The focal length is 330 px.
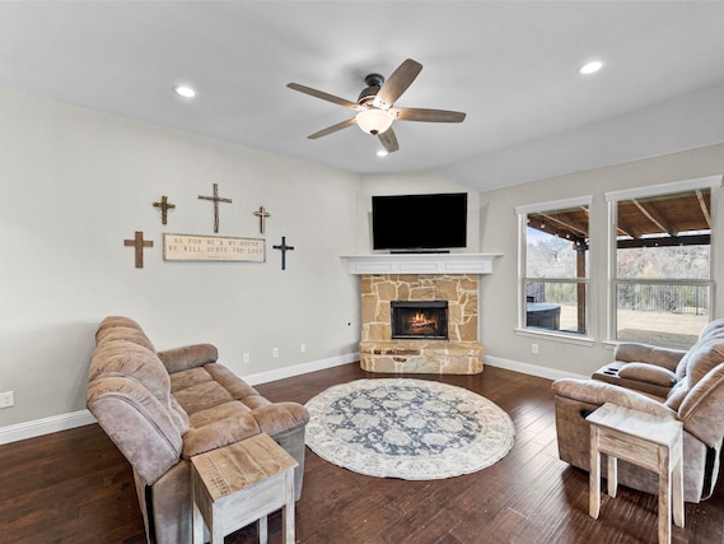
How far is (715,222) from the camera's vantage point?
10.2 feet

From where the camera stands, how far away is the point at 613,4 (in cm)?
187

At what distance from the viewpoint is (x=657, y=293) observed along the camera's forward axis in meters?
3.58

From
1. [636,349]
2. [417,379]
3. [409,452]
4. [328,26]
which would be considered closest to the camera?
[328,26]

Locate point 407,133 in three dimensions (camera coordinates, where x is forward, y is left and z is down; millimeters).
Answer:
(3678, -513, -1535)

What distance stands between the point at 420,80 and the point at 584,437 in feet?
9.43

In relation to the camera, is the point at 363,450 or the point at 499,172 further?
the point at 499,172

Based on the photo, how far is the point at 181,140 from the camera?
12.2 feet

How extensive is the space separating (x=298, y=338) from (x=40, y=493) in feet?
8.98

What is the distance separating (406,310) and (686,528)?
365cm

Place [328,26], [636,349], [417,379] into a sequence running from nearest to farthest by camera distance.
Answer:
1. [328,26]
2. [636,349]
3. [417,379]

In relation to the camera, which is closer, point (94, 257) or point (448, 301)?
point (94, 257)

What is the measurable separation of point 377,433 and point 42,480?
2.41m

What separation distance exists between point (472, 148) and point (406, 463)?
137 inches

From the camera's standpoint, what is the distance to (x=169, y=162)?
12.0 feet

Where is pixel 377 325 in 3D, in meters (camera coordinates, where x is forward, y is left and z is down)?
(5.07, -0.24, 0.82)

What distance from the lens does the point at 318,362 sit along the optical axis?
4.79m

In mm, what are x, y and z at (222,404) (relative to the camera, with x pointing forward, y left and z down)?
(2467, 1021, 970)

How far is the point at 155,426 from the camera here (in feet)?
5.09

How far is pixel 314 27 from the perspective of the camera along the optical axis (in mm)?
2095

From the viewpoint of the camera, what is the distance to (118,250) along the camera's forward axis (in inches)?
133

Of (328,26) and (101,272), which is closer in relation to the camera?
(328,26)

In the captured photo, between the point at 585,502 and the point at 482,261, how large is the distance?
10.6 feet
